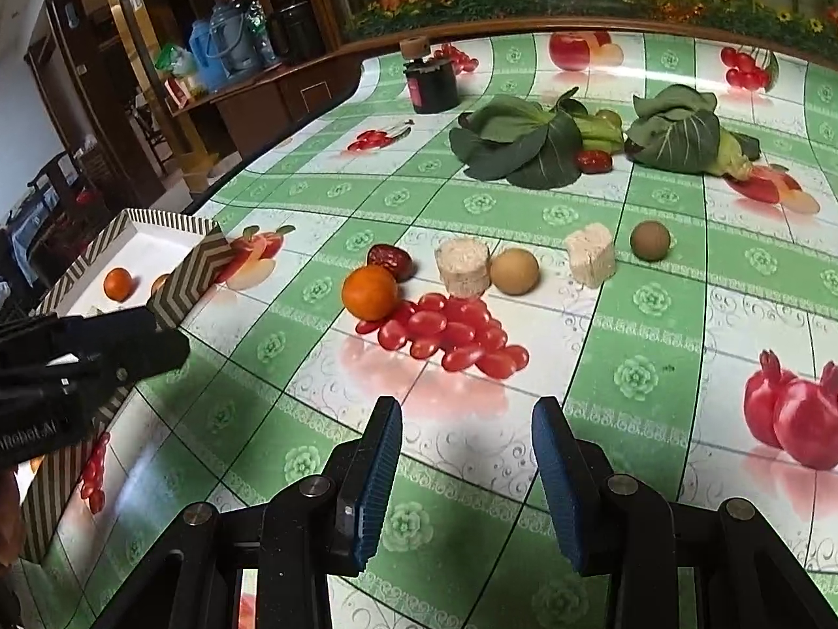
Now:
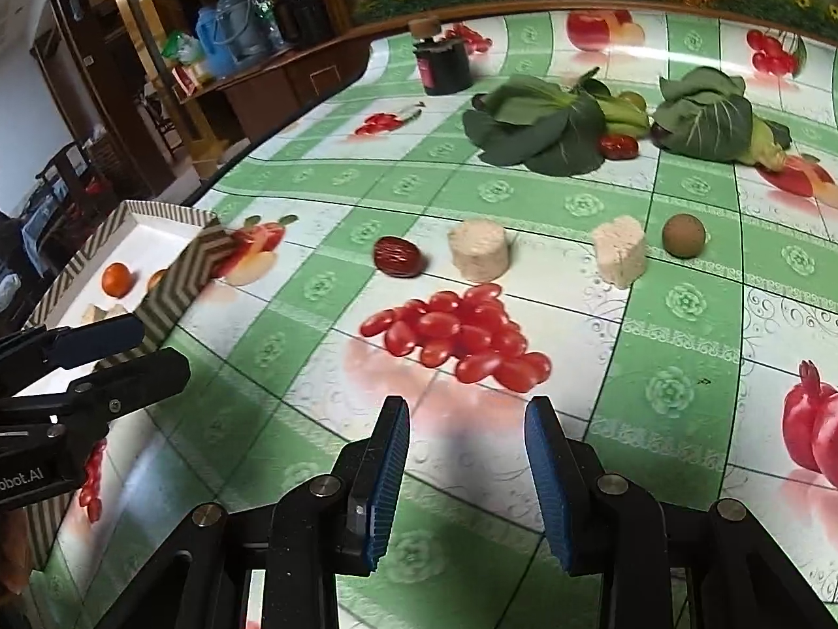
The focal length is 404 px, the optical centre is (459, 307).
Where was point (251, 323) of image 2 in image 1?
[253, 324]
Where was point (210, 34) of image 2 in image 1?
[203, 47]
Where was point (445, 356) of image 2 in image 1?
[433, 349]
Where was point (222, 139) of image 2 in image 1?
[212, 153]
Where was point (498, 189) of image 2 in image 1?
[482, 201]
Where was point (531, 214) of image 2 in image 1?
[512, 224]
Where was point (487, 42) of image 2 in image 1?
[474, 62]
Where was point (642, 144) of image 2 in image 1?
[616, 158]
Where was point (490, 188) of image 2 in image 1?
[474, 201]
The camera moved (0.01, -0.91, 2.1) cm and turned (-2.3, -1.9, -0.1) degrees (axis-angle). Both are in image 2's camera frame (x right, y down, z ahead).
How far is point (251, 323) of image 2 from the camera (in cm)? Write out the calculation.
Match in image 1: (253, 324)
Lens distortion: too large to triangulate
Depth ≈ 22.3 cm
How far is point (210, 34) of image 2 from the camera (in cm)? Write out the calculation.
Match in image 1: (203, 47)
Lens distortion: too large to triangulate
Depth ≈ 112.2 cm
